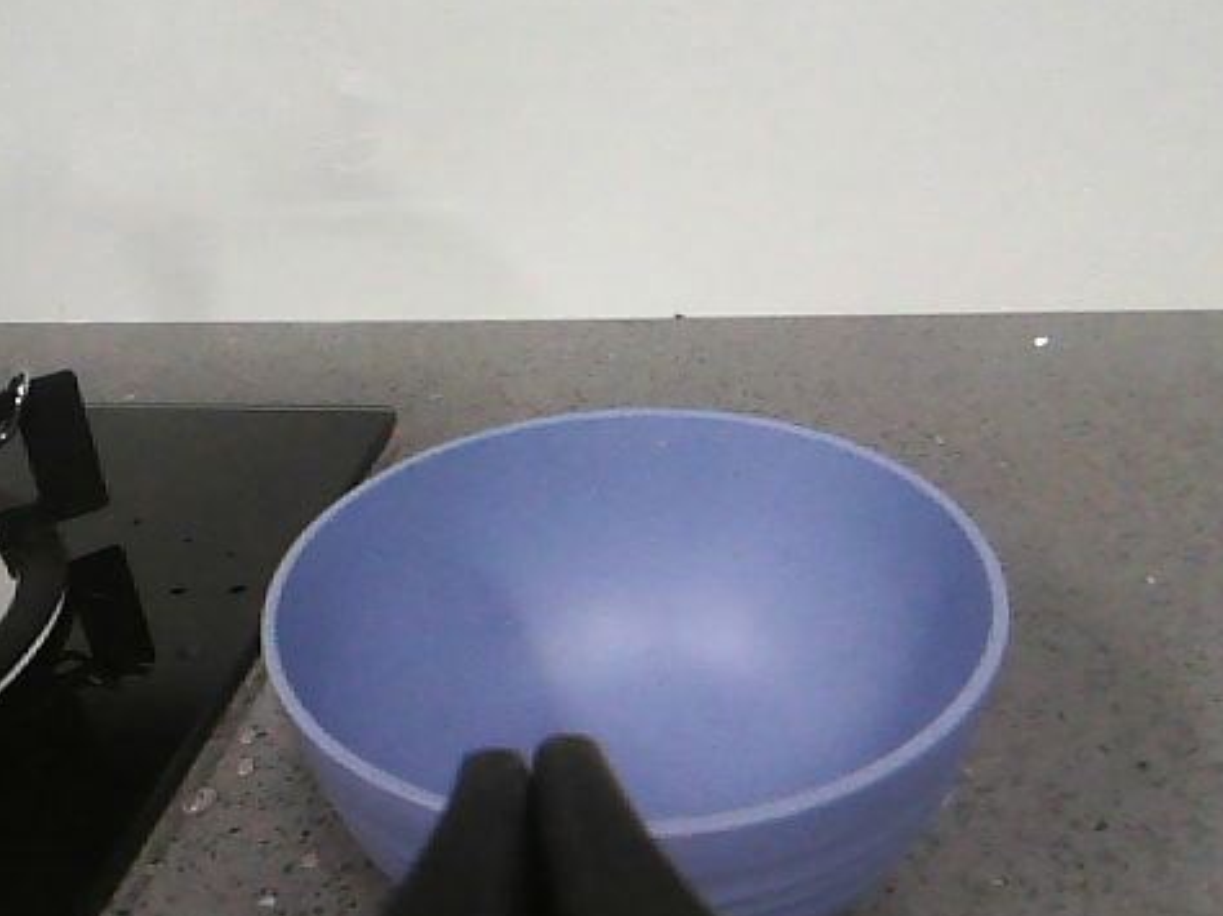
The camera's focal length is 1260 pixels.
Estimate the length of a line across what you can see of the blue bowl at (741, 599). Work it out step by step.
True size ≈ 13.8 cm
Opposite edges: (273, 585), (968, 726)
Size in pixels = √((968 - 273)² + (726 - 585)²) = 709 px
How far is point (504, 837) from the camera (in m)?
0.094
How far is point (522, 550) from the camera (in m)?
0.331
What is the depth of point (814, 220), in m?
0.547
